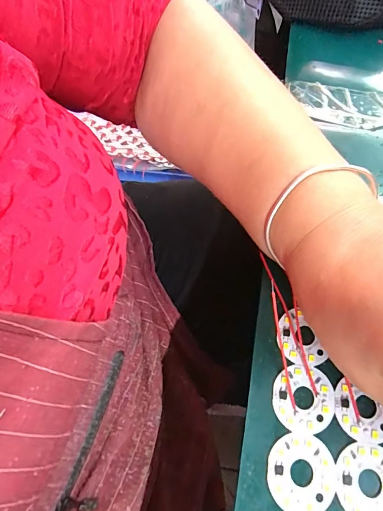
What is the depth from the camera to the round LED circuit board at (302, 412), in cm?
17.3
